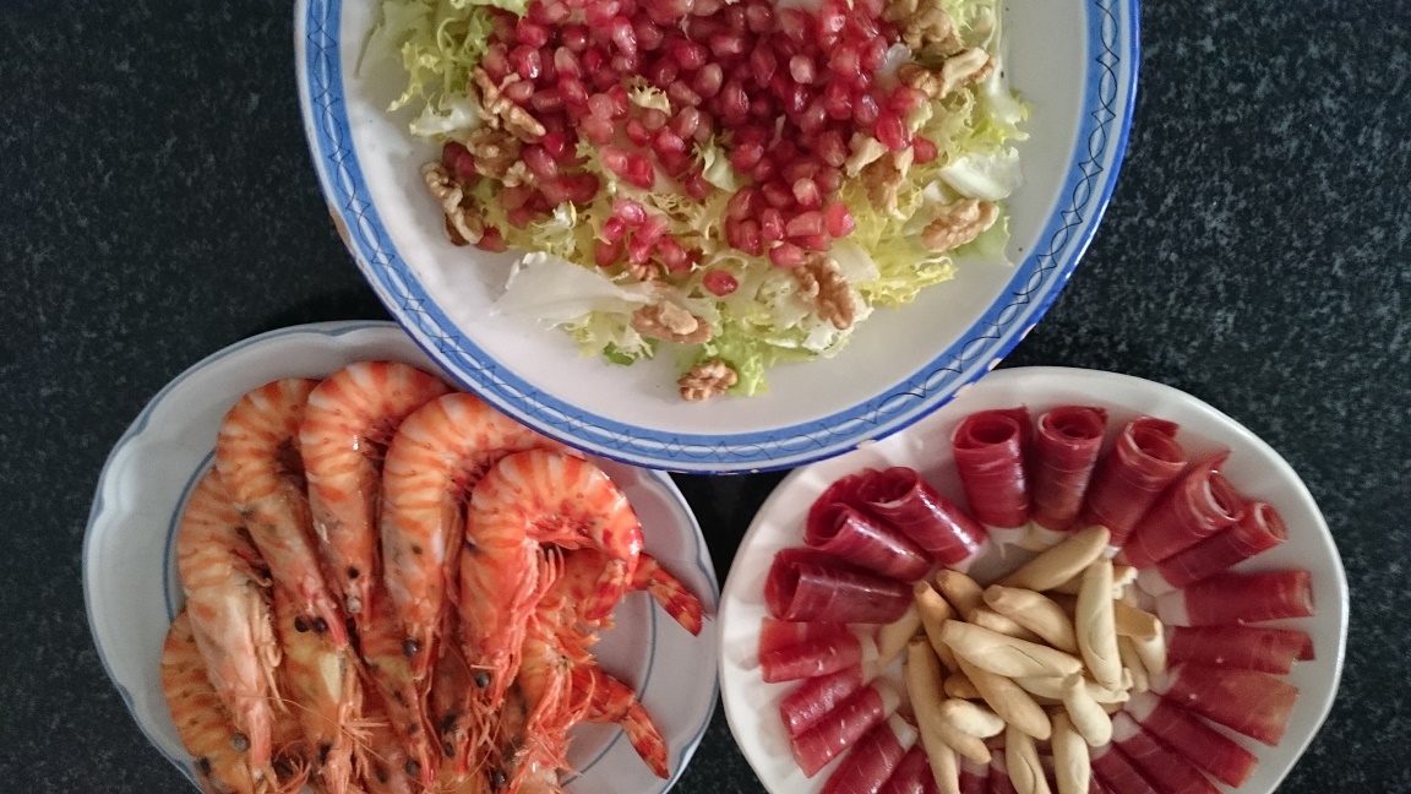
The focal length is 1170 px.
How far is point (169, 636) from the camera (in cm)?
44.6
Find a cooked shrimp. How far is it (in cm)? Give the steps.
Position in the image: (230, 609)
Edge pixels: (202, 479), (263, 765)
Size in pixels = sqrt((263 - 202)^2 + (765 - 479)^2) = 292 px
Real size: about 10.7 cm
Depth = focal length * real size / size in pixels = 1170 * 10.7 / 292 = 42.9 cm
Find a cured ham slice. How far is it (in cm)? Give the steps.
Position in the image: (1240, 599)
Edge pixels: (1156, 608), (1312, 589)
Size in pixels = sqrt((1312 - 1156)^2 + (608 - 589)^2) = 157 px
Real size: about 5.5 cm
Depth = focal length * real size / size in pixels = 1170 * 5.5 / 157 = 41.0 cm
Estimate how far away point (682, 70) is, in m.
0.354
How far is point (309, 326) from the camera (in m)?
0.413
